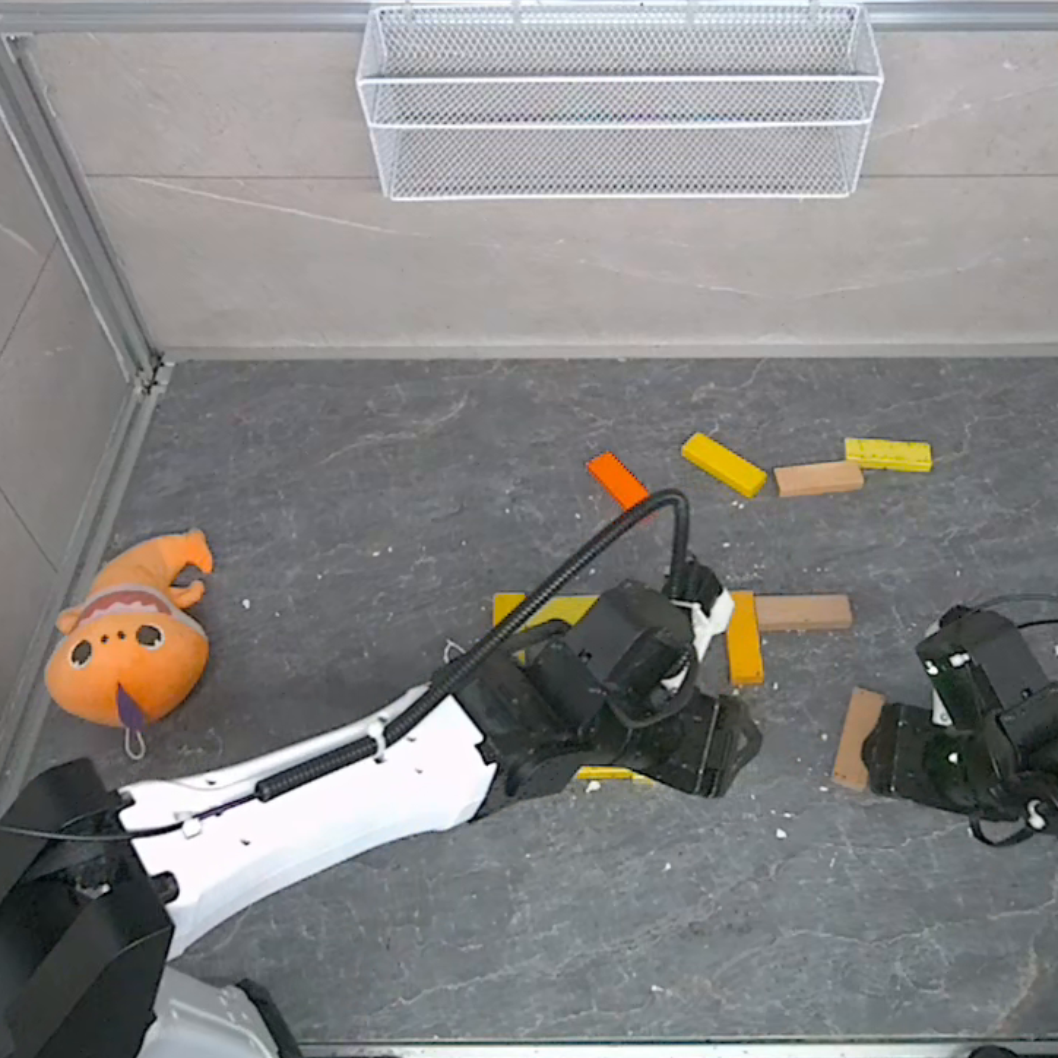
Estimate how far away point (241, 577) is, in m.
1.045
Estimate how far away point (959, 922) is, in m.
0.841
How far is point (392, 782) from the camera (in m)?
0.521
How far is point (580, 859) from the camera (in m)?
0.870
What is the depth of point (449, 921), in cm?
84.2
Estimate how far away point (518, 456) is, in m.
1.143
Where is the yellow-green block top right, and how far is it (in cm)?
(867, 452), 112.8 cm
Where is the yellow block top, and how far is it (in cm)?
(725, 466), 112.0 cm
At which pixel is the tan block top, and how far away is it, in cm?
(800, 480), 111.3 cm
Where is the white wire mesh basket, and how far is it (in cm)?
(729, 122), 95.2 cm
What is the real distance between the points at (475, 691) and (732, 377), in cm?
70.0
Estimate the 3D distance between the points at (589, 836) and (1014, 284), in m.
0.762
